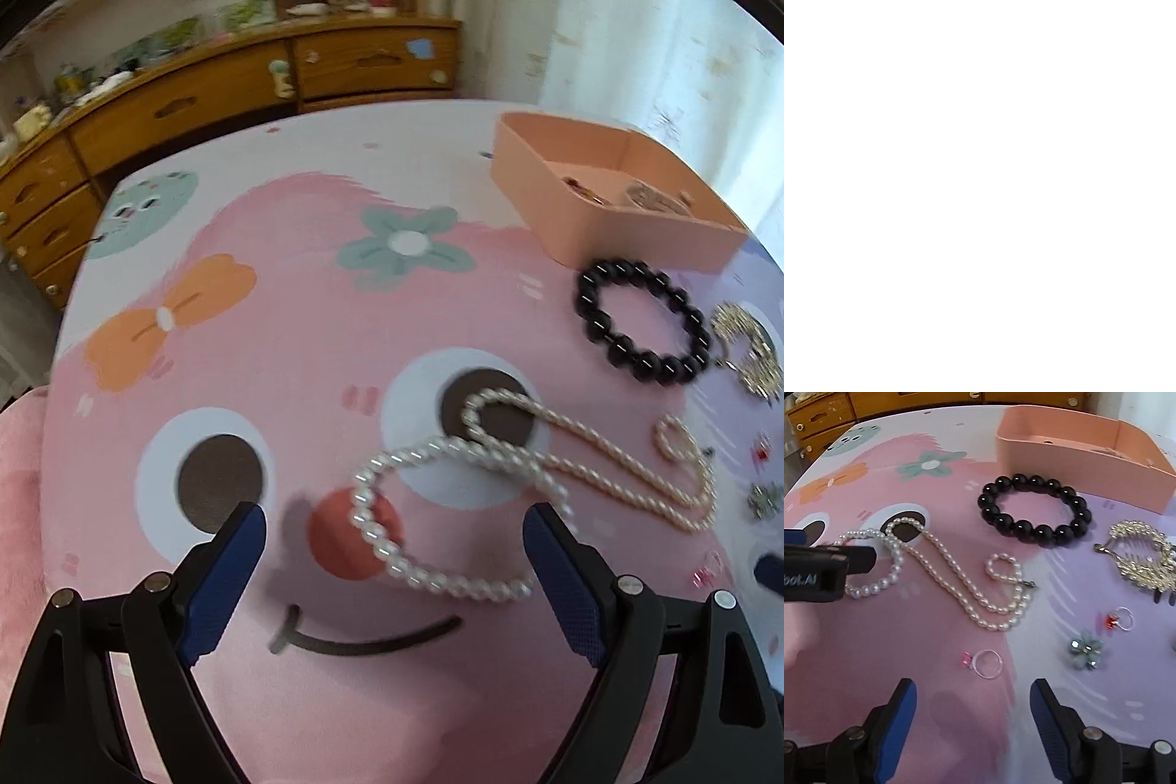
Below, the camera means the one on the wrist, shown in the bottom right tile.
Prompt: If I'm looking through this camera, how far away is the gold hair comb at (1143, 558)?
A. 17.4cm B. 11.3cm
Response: A.

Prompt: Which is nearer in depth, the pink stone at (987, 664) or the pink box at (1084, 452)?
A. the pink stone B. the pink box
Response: A.

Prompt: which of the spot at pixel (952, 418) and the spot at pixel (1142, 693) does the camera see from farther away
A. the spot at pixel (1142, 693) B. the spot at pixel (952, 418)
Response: B.

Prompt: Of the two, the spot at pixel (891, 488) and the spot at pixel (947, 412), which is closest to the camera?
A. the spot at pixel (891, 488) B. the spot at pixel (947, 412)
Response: A.

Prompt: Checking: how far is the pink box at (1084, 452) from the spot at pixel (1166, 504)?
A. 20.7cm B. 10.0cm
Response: B.

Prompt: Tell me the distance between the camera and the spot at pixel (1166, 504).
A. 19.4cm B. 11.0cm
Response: A.

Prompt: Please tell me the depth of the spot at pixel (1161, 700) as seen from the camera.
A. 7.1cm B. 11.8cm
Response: B.

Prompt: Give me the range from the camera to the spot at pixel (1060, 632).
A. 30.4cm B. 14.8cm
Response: B.

